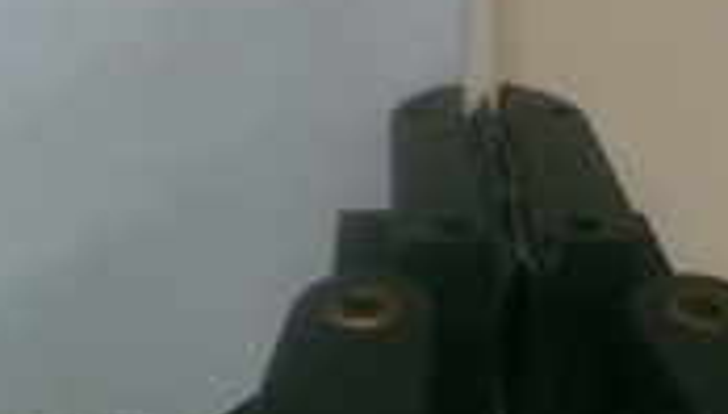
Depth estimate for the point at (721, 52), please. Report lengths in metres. approximately 0.11 m
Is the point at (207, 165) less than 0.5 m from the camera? yes
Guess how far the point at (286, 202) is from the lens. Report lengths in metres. approximately 0.19 m
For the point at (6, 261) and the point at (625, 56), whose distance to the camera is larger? the point at (6, 261)
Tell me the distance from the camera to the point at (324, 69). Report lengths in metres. approximately 0.20 m
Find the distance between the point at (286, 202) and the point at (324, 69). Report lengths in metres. approximately 0.04 m
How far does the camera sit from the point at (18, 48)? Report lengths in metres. approximately 0.20 m
